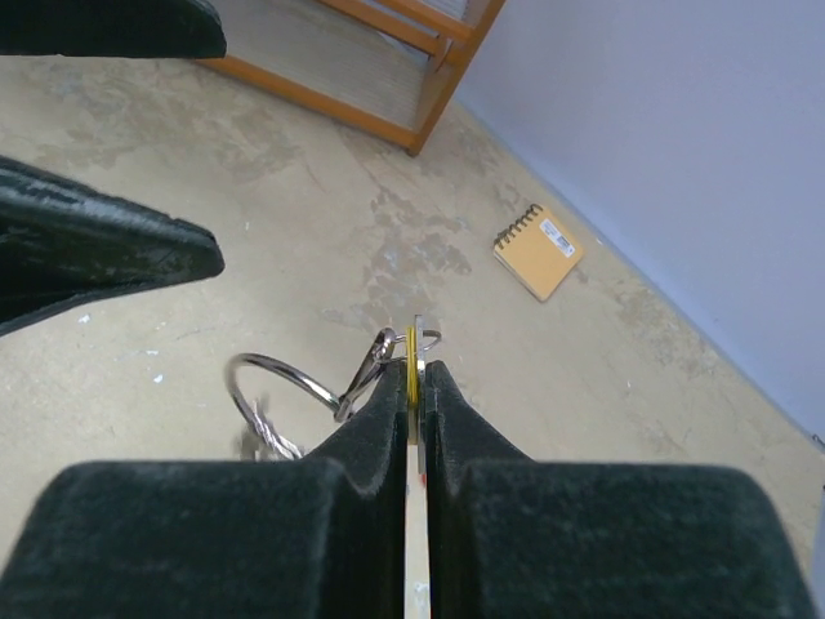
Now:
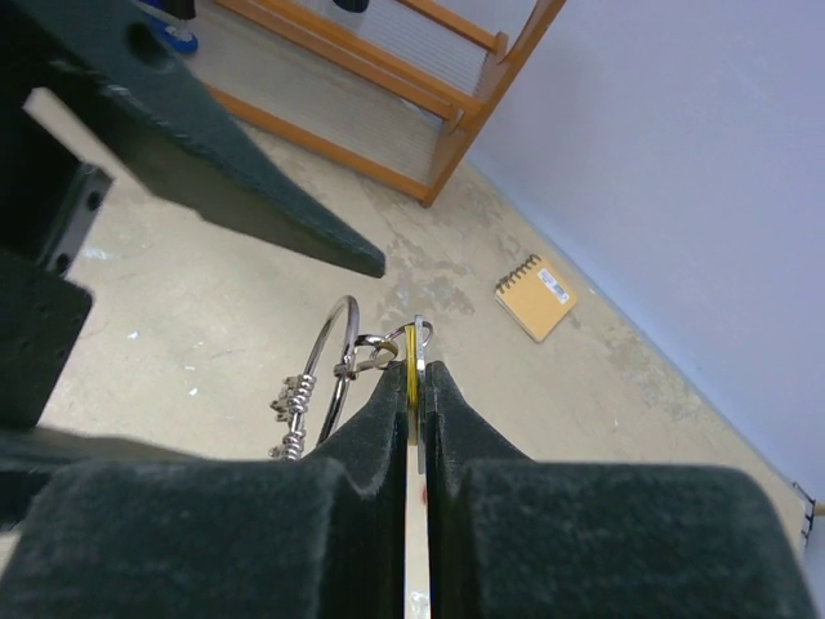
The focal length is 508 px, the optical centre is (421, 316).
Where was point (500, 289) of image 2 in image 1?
[499, 244]
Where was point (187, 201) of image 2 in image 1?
moved
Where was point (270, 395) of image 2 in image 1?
[247, 378]
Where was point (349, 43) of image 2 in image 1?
out of view
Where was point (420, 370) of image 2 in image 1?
on the gripper
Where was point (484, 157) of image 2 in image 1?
[476, 97]
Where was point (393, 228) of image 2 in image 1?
[378, 182]
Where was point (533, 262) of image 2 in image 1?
[533, 212]
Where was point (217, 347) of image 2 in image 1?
[182, 327]
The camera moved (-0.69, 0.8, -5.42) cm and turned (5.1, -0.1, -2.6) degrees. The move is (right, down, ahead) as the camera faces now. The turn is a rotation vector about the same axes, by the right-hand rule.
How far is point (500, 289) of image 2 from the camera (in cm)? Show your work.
Same point in image 1: (499, 244)
Lens distortion: small
Without the rotation = (499, 244) rotated by (-5.1, 0.1, 2.6) degrees = (501, 293)
Parallax in y = 293 − 289 = 4 px, too small to triangulate
Depth by eye ≈ 61.7 cm
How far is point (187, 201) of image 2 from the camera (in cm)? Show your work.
Same point in image 1: it moved, so can't triangulate
Depth by eye ≈ 14.2 cm
